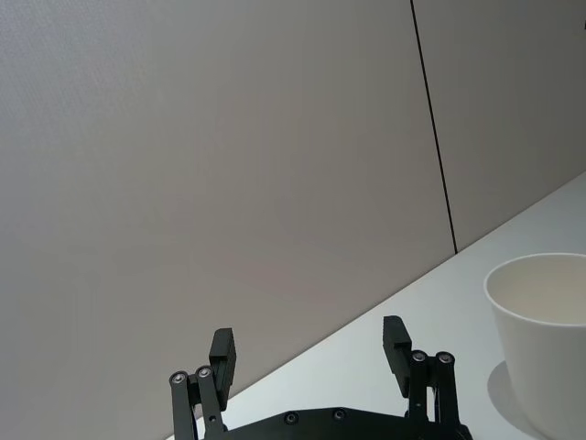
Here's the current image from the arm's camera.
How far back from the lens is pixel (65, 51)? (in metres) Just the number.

0.286

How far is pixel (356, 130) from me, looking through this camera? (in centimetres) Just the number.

42.2

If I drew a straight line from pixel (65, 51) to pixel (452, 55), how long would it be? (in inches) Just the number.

17.5

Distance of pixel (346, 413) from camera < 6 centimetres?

Nope

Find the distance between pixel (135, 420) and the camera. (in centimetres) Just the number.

34.7

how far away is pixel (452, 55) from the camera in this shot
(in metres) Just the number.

0.477

